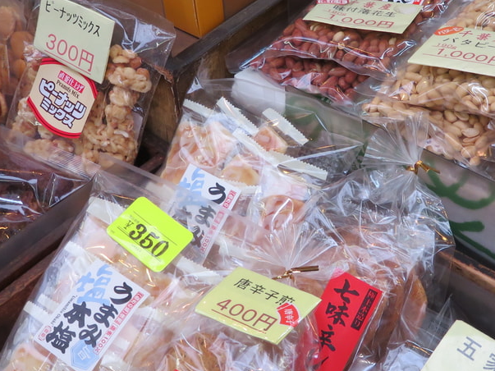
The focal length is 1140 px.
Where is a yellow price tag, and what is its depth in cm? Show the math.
Location: (150, 234)
Endpoints: (116, 218), (182, 250)
Apparent size = √((182 - 116)² + (250 - 218)²) = 73 px
Actual size ≈ 4.5 cm
Depth = focal length × actual size / apparent size = 1140 × 4.5 / 73 = 70.3 cm
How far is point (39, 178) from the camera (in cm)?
78.4
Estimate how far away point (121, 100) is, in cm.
81.4
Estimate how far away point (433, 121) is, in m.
0.76
